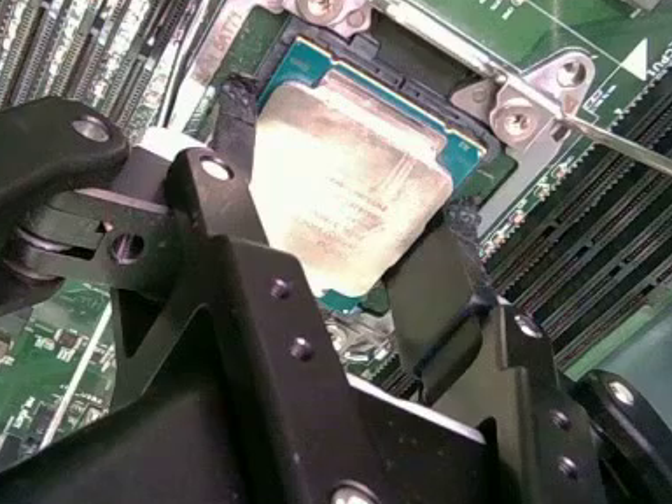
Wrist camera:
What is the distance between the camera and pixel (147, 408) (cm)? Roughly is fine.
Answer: 7
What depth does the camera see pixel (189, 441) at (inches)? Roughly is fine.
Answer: 3
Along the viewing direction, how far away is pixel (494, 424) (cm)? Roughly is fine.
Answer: 10
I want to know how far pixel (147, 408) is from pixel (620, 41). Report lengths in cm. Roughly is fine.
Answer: 11
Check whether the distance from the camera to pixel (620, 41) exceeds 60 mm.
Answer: Yes
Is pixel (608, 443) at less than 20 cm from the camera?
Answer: Yes
